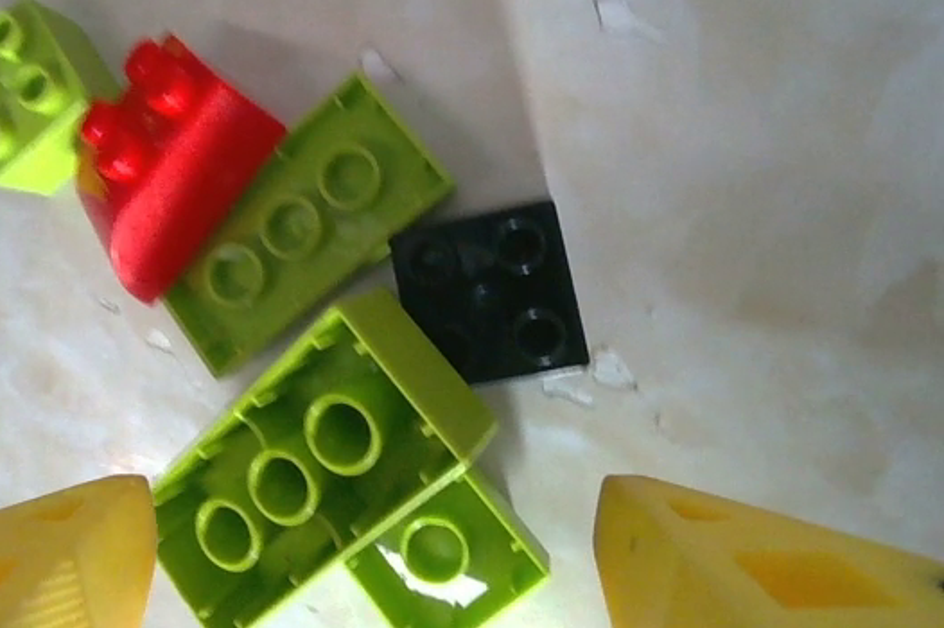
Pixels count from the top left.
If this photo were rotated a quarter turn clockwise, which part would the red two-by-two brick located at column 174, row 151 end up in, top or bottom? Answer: top
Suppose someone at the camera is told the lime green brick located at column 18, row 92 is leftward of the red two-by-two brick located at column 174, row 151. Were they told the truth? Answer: yes
